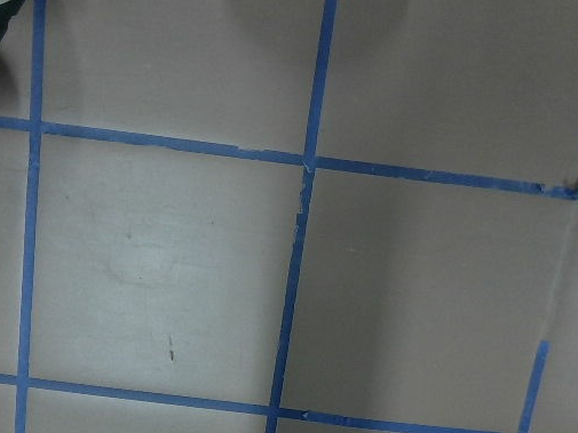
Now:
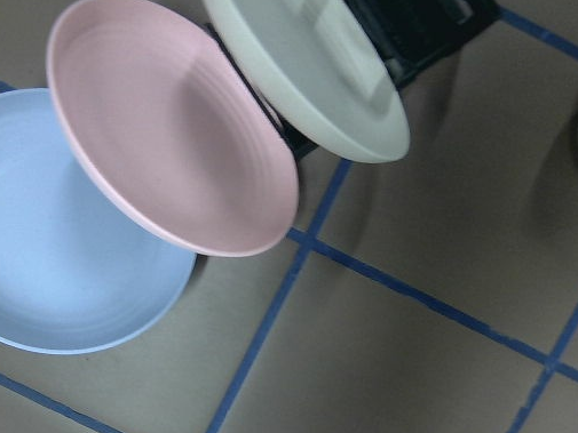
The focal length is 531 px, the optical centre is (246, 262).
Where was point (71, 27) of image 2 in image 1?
out of view
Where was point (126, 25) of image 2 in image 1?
out of view
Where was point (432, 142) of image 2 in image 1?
out of view
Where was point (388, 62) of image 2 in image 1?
out of view
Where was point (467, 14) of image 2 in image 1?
out of view
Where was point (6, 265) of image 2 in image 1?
out of view
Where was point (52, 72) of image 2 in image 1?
out of view
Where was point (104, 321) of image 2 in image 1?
out of view
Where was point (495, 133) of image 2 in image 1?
out of view
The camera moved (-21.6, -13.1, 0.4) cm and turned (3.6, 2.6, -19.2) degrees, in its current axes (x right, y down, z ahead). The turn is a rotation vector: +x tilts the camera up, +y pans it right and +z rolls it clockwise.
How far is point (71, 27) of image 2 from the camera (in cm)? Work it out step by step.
Match in image 1: out of view, so can't triangulate
Depth: about 32.7 cm
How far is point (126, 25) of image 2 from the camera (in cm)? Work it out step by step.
Match in image 1: out of view, so can't triangulate
Depth: about 36.6 cm
